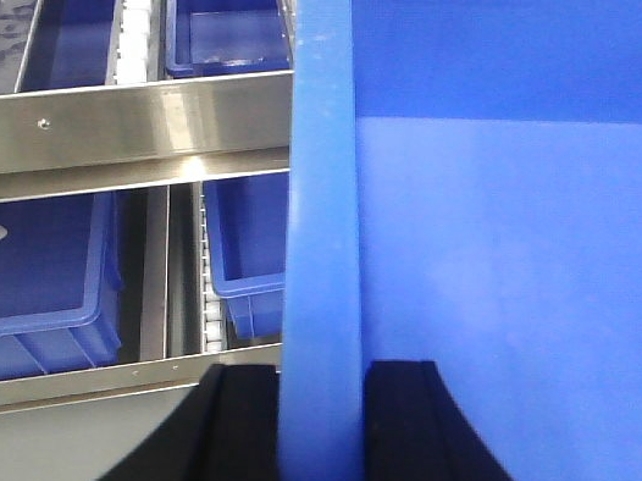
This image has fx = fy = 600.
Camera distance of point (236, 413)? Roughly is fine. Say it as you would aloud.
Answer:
Ninety-seven millimetres.
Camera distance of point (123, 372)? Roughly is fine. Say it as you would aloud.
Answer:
Nine hundred thirty-seven millimetres.
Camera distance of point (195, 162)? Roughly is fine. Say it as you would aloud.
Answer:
Four hundred eighty-four millimetres.
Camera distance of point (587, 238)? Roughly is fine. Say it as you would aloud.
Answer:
Three hundred eleven millimetres.
